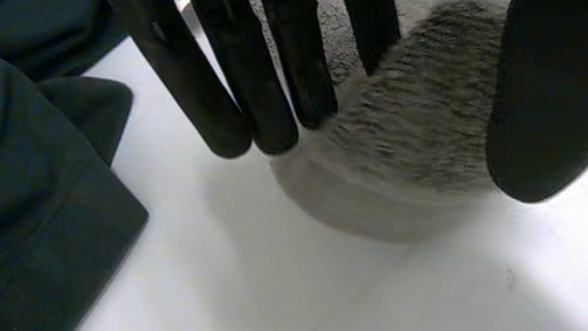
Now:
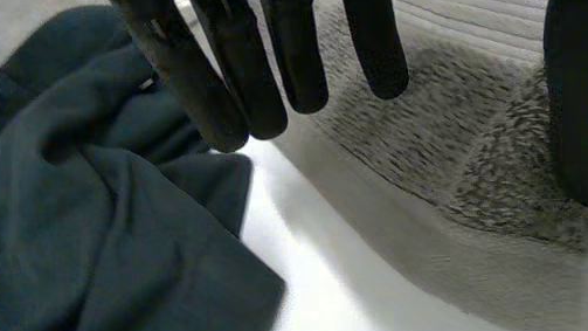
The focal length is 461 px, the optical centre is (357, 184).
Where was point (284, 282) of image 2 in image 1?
[147, 212]
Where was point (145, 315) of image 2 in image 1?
[12, 221]
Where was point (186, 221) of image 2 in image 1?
[62, 144]
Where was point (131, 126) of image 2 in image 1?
[8, 30]
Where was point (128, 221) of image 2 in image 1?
[1, 133]
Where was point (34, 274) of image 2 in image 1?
out of view
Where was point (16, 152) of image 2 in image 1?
out of view
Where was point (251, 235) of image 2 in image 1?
[123, 166]
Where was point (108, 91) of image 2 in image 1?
out of view
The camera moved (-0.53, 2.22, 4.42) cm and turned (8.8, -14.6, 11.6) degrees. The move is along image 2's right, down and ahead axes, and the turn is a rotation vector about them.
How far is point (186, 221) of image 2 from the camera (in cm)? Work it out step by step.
In image 1: (62, 144)
Lens distortion: small
With the camera's turn undone = (62, 144) rotated by (-8.8, 14.6, -11.6) degrees = (210, 258)
Shift in y = 258 - 221 = 37 px
Pixels from centre = 258 - 184 = 74 px
Depth = (focal length × move down - pixels from centre × move ahead) / shift = (461 × 2.22 - 74 × 4.42) / 37 = (1023.42 - 327.08) / 37 = 696.34 / 37 = 18.8 cm
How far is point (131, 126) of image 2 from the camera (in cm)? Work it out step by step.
In image 1: (8, 30)
Lens distortion: small
With the camera's turn undone = (8, 30) rotated by (-8.8, 14.6, -11.6) degrees = (159, 171)
Shift in y = 171 - 126 = 45 px
Pixels from centre = 171 - 184 = -13 px
Depth = (focal length × move down - pixels from centre × move ahead) / shift = (461 × 2.22 - (-13) × 4.42) / 45 = (1023.42 - (-57.46)) / 45 = 1080.88 / 45 = 24.0 cm
